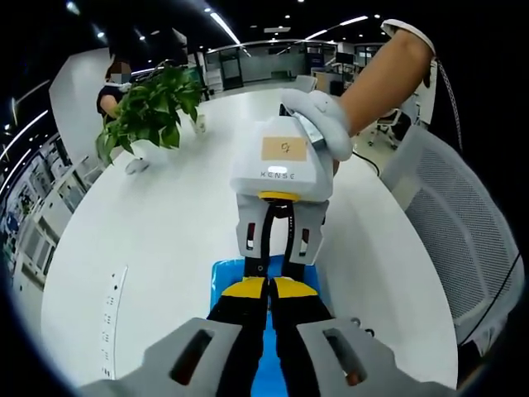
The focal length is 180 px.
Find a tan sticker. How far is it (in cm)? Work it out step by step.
Location: (287, 148)
Opposite edges: (262, 149), (306, 149)
Size in the image = 306 - 262 = 44 px
Actual size ~ 2.5 cm
Distance = focal length * actual size / size in the image = 180 * 2.5 / 44 = 10.2 cm
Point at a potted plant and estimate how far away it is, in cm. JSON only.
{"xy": [147, 116], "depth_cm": 35.9}
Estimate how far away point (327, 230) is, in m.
0.279
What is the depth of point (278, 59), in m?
4.830
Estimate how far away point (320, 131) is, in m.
0.097
